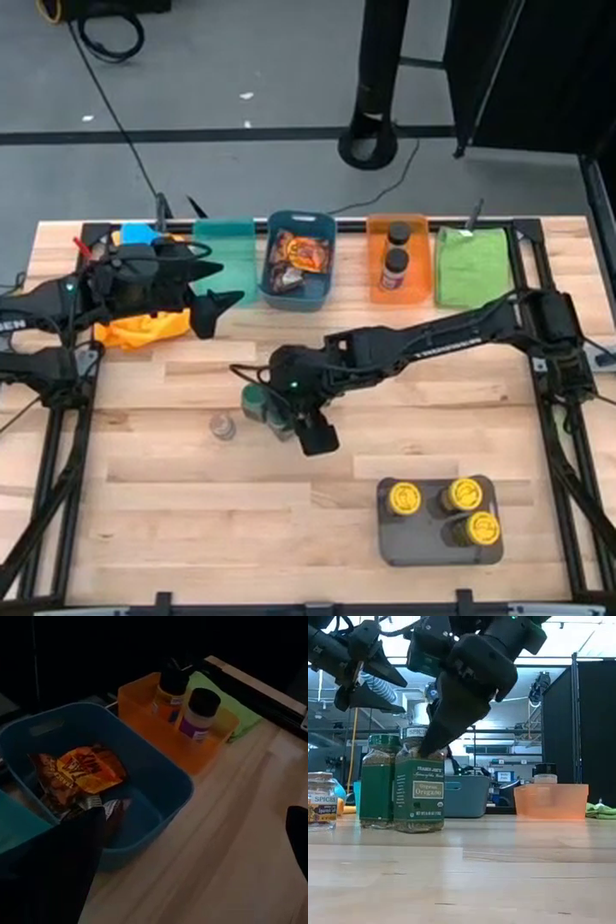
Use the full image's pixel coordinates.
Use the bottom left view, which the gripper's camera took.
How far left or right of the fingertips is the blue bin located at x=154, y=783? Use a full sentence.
With respect to the gripper tips, the lateral displacement of the blue bin located at x=154, y=783 is 3.7 cm left.

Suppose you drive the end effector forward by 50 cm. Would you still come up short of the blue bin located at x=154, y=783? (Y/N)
N

